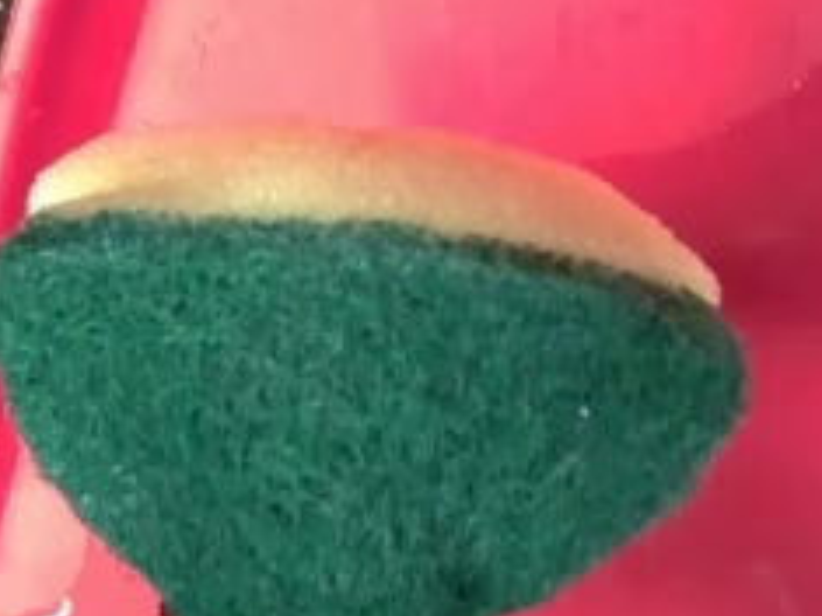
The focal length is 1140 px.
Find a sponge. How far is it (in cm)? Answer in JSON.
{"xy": [369, 358], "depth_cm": 7.0}
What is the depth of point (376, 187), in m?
0.074
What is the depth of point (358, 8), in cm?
15.1
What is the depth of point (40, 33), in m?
0.140
